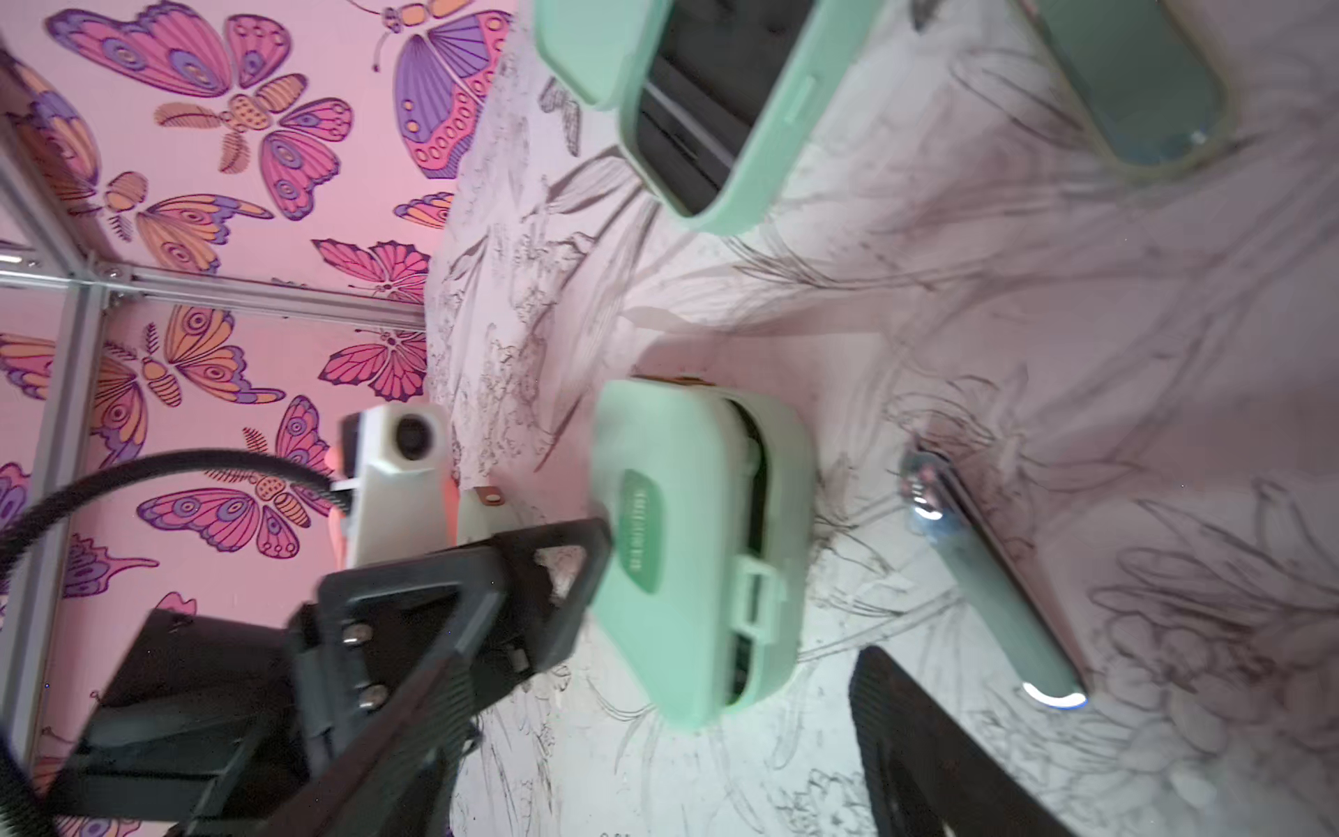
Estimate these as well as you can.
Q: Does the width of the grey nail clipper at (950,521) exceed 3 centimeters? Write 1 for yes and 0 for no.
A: 0
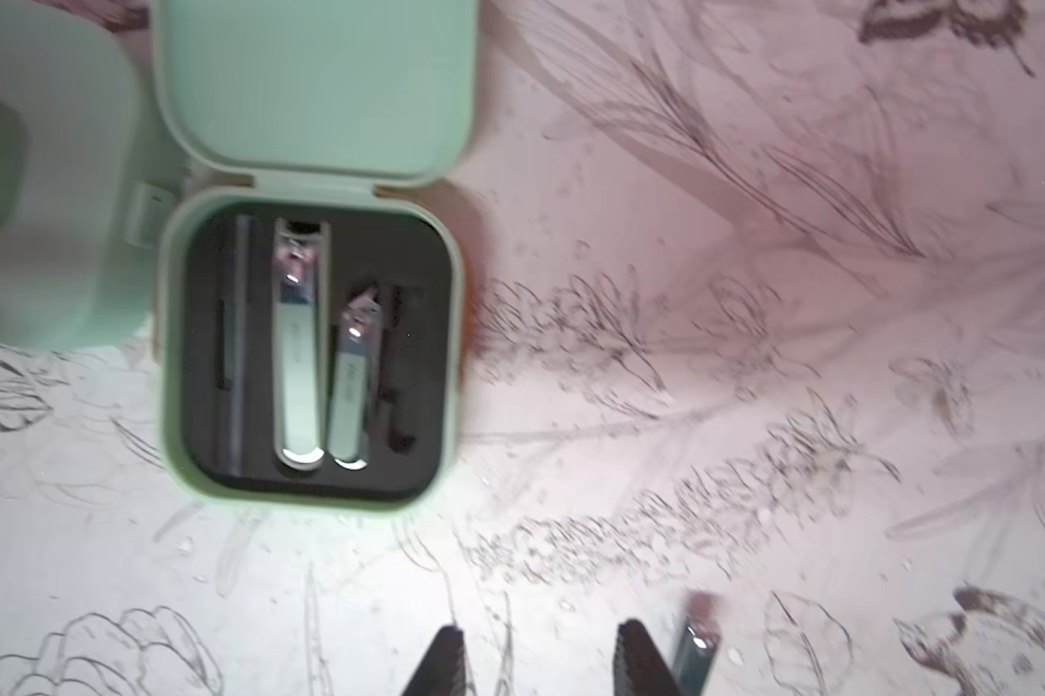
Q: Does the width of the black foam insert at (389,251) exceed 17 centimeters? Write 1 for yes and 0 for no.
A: 0
